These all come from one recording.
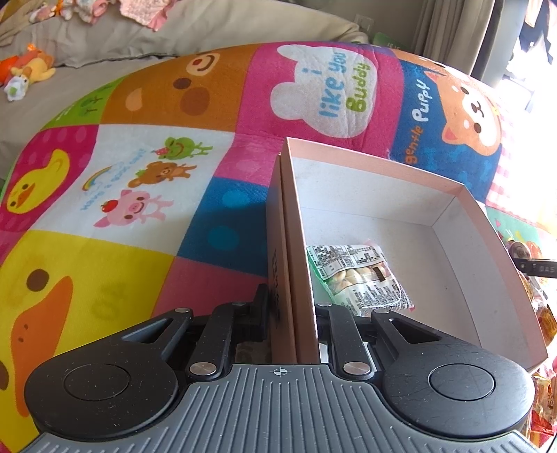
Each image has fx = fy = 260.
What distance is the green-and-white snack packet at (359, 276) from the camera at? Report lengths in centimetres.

17.5

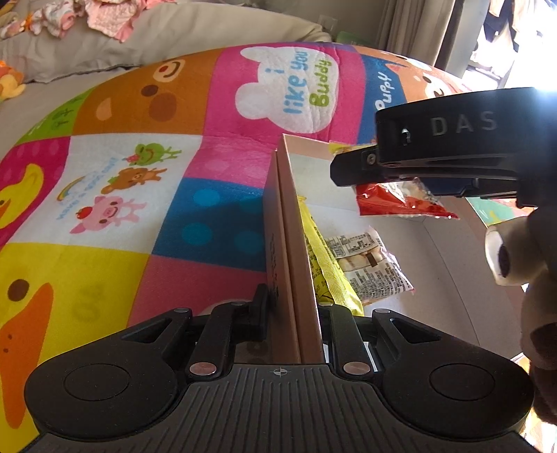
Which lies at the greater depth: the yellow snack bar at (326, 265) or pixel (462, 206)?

pixel (462, 206)

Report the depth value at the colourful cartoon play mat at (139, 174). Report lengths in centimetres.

24.3

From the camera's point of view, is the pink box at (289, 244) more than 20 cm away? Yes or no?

no

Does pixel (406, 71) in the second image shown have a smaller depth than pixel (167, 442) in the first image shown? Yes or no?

no

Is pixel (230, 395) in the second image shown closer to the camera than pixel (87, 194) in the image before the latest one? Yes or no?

yes

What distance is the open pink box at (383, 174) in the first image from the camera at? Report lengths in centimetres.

20.3

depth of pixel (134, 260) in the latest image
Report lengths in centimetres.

16.2

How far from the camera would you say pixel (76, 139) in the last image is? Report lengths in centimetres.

25.7

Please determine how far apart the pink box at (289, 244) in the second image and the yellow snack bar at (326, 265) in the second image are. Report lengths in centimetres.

4.6

